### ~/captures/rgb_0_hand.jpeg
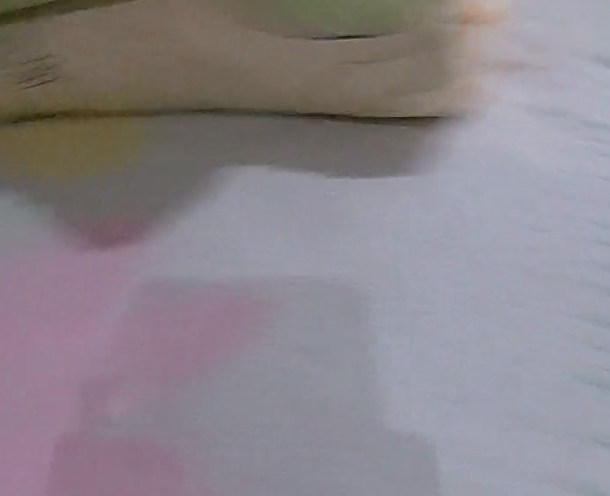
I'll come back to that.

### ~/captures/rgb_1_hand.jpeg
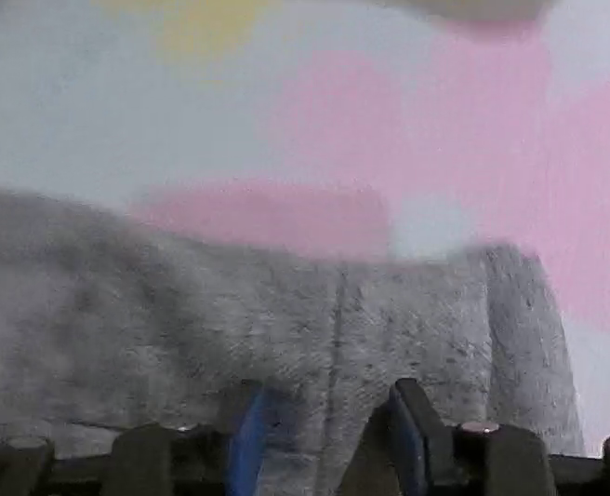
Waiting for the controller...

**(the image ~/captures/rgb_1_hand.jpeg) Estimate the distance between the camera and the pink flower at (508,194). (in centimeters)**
It's 28.1 cm away.

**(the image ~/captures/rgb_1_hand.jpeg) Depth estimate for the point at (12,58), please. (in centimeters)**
The point at (12,58) sits about 44.4 cm away.

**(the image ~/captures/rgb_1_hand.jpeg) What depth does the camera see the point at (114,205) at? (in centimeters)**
That's 31.4 cm.

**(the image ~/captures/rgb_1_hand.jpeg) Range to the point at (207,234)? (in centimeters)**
Somewhere near 29.1 cm.

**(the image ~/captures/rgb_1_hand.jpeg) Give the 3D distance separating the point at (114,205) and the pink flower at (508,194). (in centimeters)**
About 17.5 cm apart.

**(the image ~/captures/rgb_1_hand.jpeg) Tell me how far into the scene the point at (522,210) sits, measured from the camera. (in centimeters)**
It's about 27.3 cm away.

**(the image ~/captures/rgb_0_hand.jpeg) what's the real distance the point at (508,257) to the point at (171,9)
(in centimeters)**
That's roughly 26.0 cm.

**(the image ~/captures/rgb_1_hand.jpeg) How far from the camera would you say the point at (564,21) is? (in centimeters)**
37.0 cm from the camera.

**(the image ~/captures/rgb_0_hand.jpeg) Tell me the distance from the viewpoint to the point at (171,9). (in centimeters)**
Approximately 39.5 cm.

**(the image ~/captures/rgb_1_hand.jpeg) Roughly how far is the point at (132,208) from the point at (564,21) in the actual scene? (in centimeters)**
approx 26.2 cm

